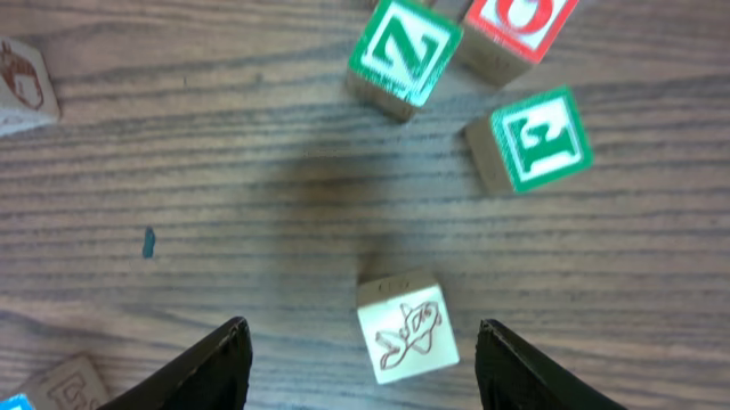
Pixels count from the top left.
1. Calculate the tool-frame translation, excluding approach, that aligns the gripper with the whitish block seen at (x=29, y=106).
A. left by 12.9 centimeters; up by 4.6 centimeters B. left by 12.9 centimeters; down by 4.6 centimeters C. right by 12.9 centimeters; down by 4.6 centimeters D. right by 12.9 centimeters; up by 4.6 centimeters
A
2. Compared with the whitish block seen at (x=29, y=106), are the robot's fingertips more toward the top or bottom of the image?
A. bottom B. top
A
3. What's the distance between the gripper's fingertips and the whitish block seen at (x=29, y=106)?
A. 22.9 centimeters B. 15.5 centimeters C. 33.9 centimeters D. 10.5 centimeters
B
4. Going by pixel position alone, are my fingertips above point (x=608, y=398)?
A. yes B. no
A
